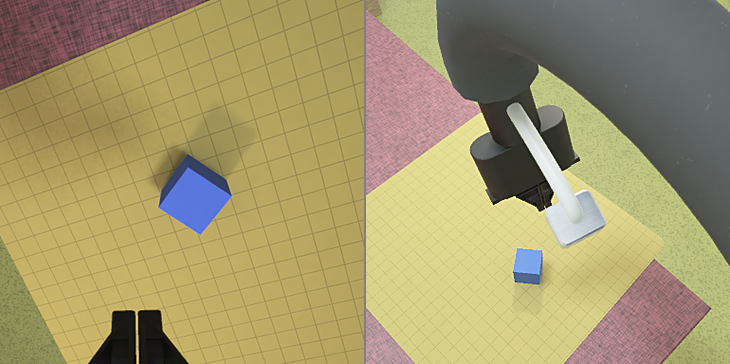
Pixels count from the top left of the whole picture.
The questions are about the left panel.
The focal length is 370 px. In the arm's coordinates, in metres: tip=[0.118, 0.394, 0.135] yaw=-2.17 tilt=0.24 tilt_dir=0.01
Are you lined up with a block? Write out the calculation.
Block: pixel (194, 195)
Spot straight below the gripper: (163, 173)
Gap right in the image ≈ 0.024 m
Gap up in the image ≈ -0.004 m
Image right, in the arm's axes = (cos(yaw), sin(yaw)) = (cos(-2.17), sin(-2.17)) = (-0.564, -0.826)
Image up, in the arm's axes = (-sin(yaw), cos(yaw)) = (0.826, -0.564)
Move = gap right * image right + gap up * image up = 0.024 * (-0.564, -0.826) + (-0.004) * (0.826, -0.564) = (-0.017, -0.018) m
Goal = tip + move = (0.118, 0.394) + (-0.017, -0.018) = (0.101, 0.376) m
Length of the move = sqrt((-0.017)^2 + (-0.018)^2) = 0.025 m
Lined up (within 0.02 m)? 0.025 >= 0.02, so no
